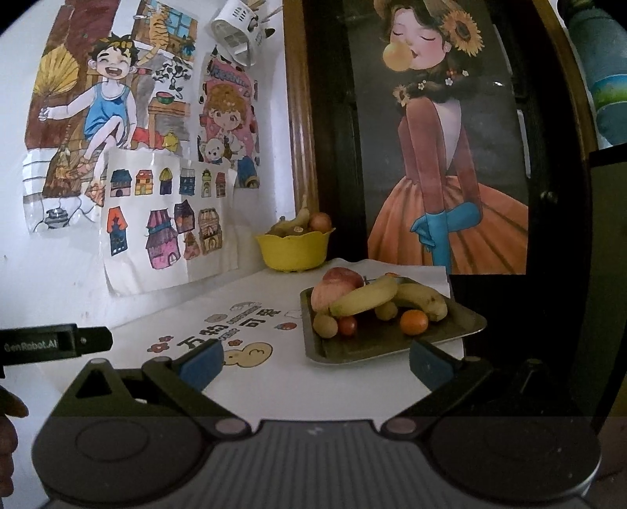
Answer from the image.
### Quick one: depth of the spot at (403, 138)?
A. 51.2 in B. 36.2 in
B.

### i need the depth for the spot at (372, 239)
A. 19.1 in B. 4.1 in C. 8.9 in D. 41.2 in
D.

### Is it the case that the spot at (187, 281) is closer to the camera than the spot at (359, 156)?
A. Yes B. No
A.

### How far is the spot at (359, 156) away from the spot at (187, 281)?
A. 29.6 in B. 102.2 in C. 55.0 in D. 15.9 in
A.

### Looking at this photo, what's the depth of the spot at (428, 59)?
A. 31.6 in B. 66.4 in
A.

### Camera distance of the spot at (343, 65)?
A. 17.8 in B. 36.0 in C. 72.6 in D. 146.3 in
B.

